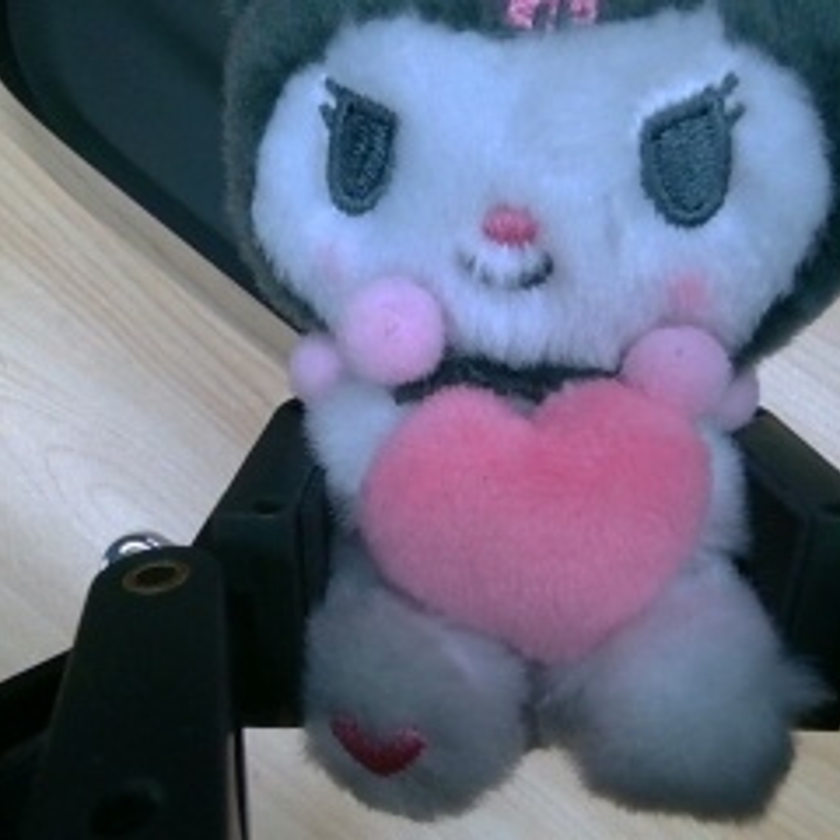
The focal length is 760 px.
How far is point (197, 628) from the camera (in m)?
0.064
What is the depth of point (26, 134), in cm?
28.2
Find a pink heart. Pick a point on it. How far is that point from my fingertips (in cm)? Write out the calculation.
Where the fingertips would meet: pixel (513, 464), depth ≈ 11.2 cm
Pink heart: pixel (530, 519), depth ≈ 7.3 cm
Forward = object depth − fingertip depth = 7.3 − 11.2 = -3.9 cm
Right of the fingertips ≈ -0.2 cm
Down from the fingertips ≈ 0.3 cm
Total distance = √(forward² + right² + down²) = √((-3.9)² + (-0.2)² + 0.3²) = 3.9 cm
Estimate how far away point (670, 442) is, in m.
0.076
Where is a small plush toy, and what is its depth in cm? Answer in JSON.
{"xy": [561, 190], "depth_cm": 7.3}
